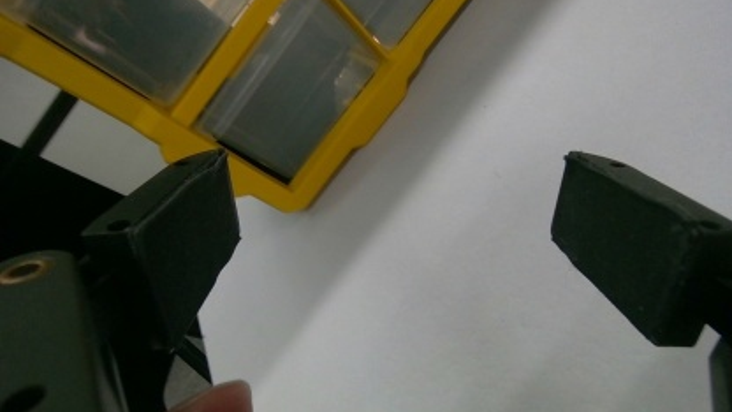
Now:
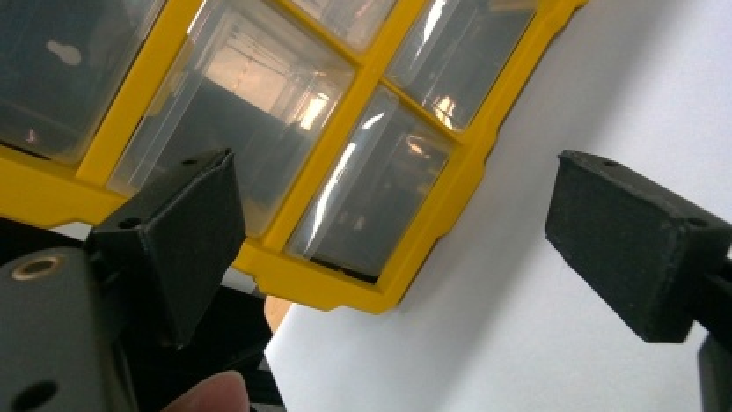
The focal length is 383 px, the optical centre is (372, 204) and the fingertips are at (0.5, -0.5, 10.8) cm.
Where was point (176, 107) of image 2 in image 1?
out of view
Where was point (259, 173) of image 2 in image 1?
[172, 38]
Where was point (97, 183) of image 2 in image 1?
out of view
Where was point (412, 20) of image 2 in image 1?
out of view
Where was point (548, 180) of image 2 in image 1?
[468, 109]
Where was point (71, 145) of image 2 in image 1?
out of view
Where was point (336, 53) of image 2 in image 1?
out of view
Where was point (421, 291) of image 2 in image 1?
[332, 198]
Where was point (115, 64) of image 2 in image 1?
out of view
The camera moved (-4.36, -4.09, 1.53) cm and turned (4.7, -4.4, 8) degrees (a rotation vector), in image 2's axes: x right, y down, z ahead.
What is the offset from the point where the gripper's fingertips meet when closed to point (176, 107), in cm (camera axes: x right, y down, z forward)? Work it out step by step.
Same point in image 1: out of view, so can't triangulate
Estimated depth ≈ 18.2 cm
Right of the camera = (x - centre x) × depth / focal length = (176 - 372) × 18.2 / 383 = -9.3 cm
Down from the camera = (y - centre y) × depth / focal length = (107 - 204) × 18.2 / 383 = -4.6 cm
Offset = (right, down, depth) - fingertips = (-9.3, -4.6, 18.2) - (0.5, -0.5, 10.8) = (-9.8, -4.1, 7.4) cm
Between the fingers? no
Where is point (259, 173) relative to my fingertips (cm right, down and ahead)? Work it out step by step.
Same point in image 1: (172, 38)
Lens distortion: small
With the camera's turn undone = (172, 38) rotated by (-4.7, 4.4, -8) degrees = (195, 105)
Parallax in y = 105 - 173 = -68 px
Pixels from centre = 105 - 204 = -99 px
Depth = (focal length × move down - pixels from centre × move ahead) / parallax = (383 × (-4.09) - (-99) × 1.53) / (-68) = (-1566.47 - (-151.47)) / (-68) = -1415 / (-68) = 20.8 cm
Right of the camera = (x - centre x) × depth / focal length = (259 - 372) × 20.8 / 383 = -6.1 cm
Down from the camera = (y - centre y) × depth / focal length = (173 - 204) × 20.8 / 383 = -1.7 cm
Offset = (right, down, depth) - fingertips = (-6.1, -1.7, 20.8) - (0.5, -0.5, 10.8) = (-6.6, -1.2, 10.0) cm
Between the fingers? no
